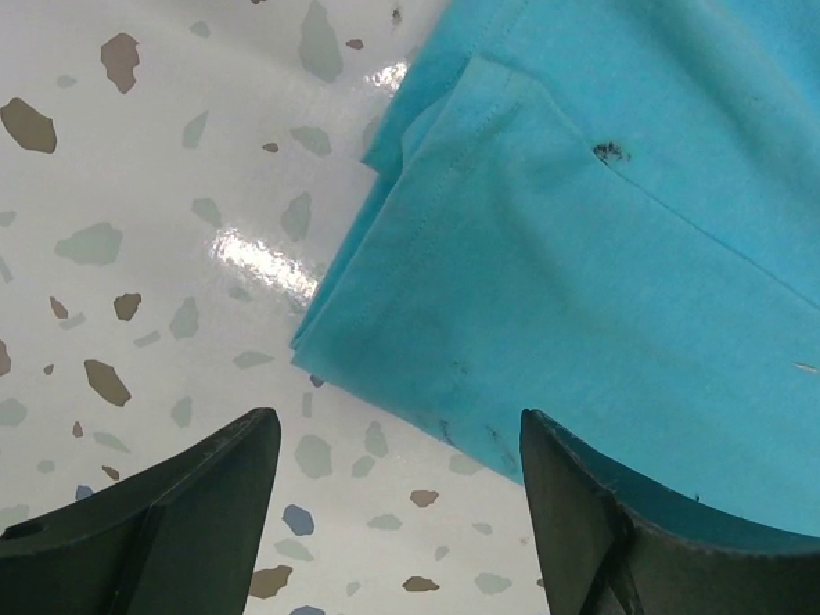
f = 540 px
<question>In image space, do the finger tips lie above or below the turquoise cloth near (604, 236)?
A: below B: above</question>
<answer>A</answer>
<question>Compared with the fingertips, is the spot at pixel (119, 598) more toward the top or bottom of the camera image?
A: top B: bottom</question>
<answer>B</answer>
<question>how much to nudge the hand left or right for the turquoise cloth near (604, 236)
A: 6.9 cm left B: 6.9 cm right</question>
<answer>B</answer>
